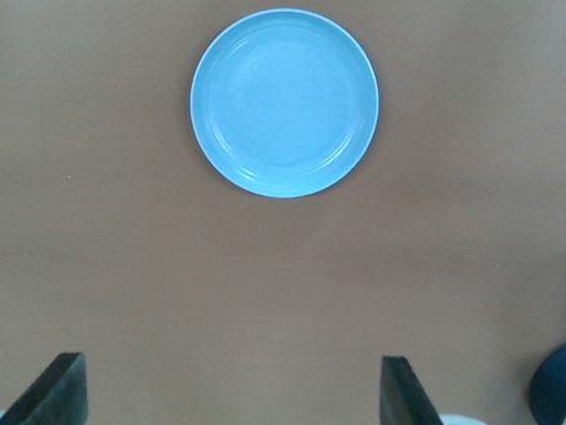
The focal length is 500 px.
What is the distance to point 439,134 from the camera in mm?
556

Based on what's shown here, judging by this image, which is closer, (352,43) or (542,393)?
(352,43)

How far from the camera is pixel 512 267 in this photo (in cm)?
60.3

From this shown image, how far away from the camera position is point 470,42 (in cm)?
52.6

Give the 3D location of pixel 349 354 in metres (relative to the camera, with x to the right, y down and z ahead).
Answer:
(0.082, 0.177, 0.639)

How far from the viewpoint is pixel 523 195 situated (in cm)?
57.6

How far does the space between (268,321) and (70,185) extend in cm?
28.8

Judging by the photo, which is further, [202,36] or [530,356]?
[530,356]

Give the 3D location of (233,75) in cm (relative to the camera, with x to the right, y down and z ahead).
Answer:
(-5.3, -14.8, 53.3)

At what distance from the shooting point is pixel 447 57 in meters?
0.531

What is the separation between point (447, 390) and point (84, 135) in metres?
0.545

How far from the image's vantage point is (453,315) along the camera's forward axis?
2.041 feet

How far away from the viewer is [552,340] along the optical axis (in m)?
0.631

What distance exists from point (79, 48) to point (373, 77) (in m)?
0.319

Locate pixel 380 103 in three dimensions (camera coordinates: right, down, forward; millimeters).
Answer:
(106, -120, 546)

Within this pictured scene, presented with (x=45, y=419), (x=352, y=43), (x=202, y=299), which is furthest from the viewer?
(x=202, y=299)

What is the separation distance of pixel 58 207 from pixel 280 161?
0.268 m

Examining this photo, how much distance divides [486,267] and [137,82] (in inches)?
17.95

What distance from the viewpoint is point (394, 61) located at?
533 millimetres

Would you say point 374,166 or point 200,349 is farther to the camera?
point 200,349

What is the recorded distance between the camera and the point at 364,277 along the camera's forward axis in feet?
1.996

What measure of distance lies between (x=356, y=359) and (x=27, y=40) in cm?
53.7

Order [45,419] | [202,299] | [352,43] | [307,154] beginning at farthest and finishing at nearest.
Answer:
[202,299] > [307,154] > [352,43] > [45,419]
